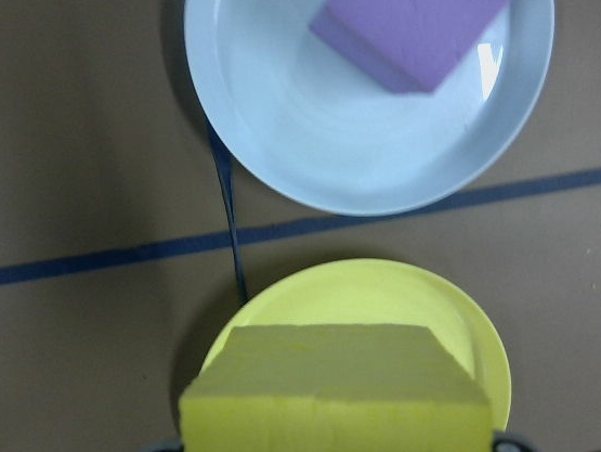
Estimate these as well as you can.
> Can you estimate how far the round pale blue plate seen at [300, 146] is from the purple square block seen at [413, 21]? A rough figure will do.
4 inches
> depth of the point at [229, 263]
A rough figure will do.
11 inches
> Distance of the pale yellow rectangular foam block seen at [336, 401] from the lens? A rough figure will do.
4 inches
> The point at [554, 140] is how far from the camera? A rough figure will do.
11 inches
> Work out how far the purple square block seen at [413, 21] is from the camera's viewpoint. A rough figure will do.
8 inches
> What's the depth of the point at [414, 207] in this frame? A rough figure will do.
11 inches
